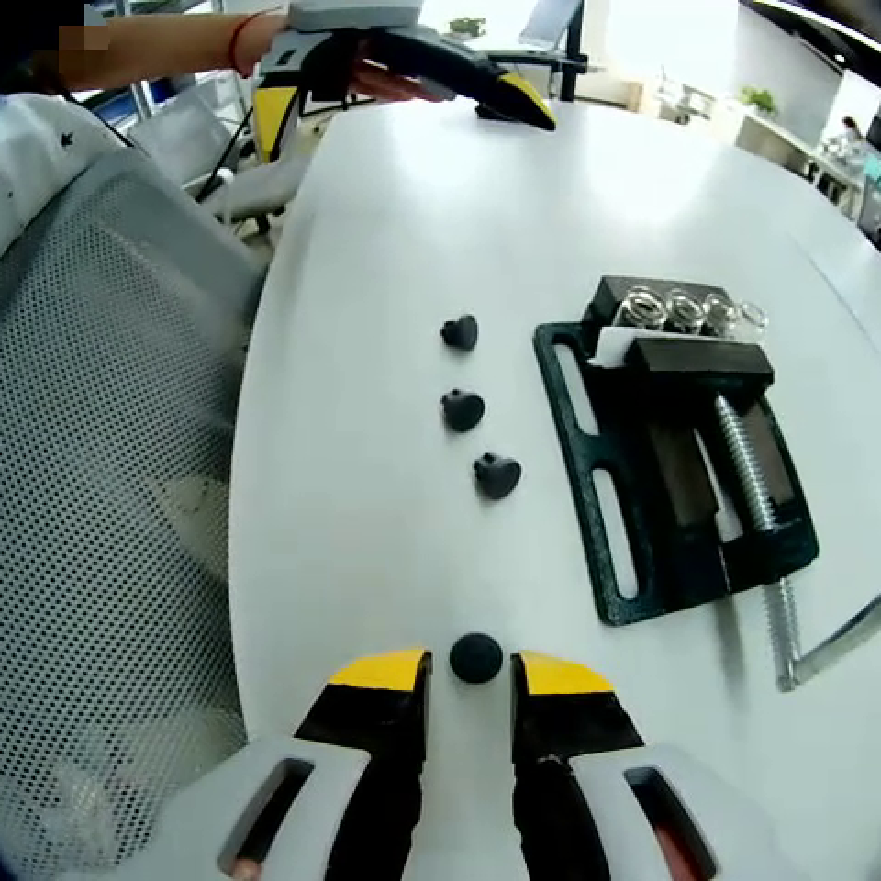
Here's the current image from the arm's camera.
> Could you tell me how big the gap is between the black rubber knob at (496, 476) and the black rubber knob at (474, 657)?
5cm
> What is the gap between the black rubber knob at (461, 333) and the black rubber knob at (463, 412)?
3cm
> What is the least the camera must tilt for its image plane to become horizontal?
28 deg
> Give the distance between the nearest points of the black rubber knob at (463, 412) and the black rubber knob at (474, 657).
8cm
